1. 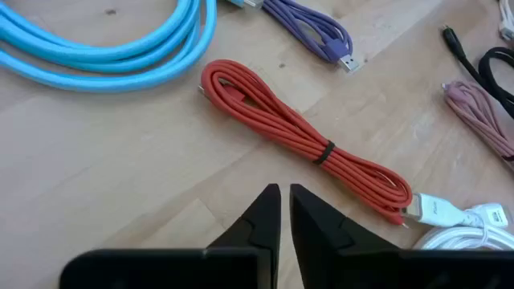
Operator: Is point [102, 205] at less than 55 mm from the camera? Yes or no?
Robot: No.
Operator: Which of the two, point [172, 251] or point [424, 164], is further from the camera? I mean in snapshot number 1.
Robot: Point [424, 164].
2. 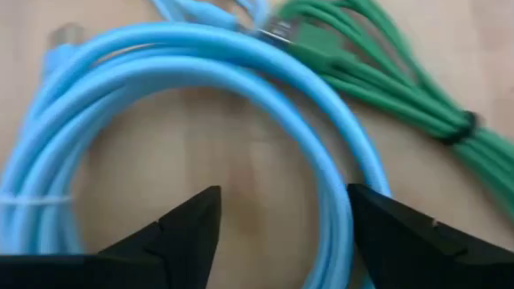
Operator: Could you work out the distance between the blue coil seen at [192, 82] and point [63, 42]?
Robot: Approximately 59 mm.
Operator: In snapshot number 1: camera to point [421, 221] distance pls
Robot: Approximately 175 mm.
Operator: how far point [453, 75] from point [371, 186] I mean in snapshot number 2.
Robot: Approximately 53 mm.
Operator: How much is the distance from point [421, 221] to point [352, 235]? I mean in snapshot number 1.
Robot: Approximately 145 mm.
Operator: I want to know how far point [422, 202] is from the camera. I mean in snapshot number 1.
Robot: Approximately 176 mm.
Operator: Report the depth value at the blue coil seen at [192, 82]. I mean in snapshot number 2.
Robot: Approximately 99 mm.
